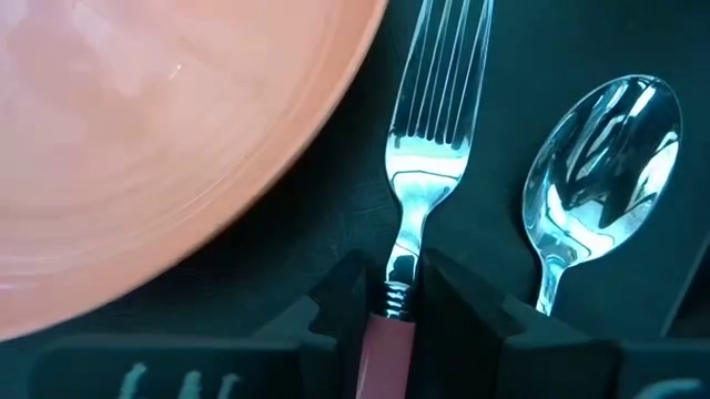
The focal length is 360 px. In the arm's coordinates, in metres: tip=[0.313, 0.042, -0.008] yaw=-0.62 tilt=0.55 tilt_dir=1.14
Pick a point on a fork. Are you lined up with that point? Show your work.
Fork: pixel (433, 126)
Going straight down, the gripper lands at: (391, 261)
Error right in the image ≈ 0.014 m
Error up in the image ≈ 0.042 m
Image right, in the arm's axes = (cos(yaw), sin(yaw)) = (cos(-0.62), sin(-0.62)) = (0.814, -0.581)
Image up, in the arm's axes = (-sin(yaw), cos(yaw)) = (0.581, 0.814)
Move = error right × image right + error up × image up = 0.014 × (0.814, -0.581) + 0.042 × (0.581, 0.814) = (0.036, 0.026) m
Target = tip + move = (0.313, 0.042) + (0.036, 0.026) = (0.349, 0.068) m
Length of the move = √(0.036² + 0.026²) = 0.044 m
Lined up (within 0.02 m)? 0.044 ≥ 0.02, so no
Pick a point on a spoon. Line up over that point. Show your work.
Spoon: pixel (602, 165)
Going straight down, the gripper lands at: (391, 261)
Error right in the image ≈ 0.063 m
Error up in the image ≈ 0.028 m
Image right, in the arm's axes = (cos(yaw), sin(yaw)) = (cos(-0.62), sin(-0.62)) = (0.814, -0.581)
Image up, in the arm's axes = (-sin(yaw), cos(yaw)) = (0.581, 0.814)
Move = error right × image right + error up × image up = 0.063 × (0.814, -0.581) + 0.028 × (0.581, 0.814) = (0.068, -0.014) m
Target = tip + move = (0.313, 0.042) + (0.068, -0.014) = (0.381, 0.028) m
Length of the move = √(0.068² + (-0.014)²) = 0.069 m
Lined up to begin with (within 0.02 m)? 0.069 ≥ 0.02, so no
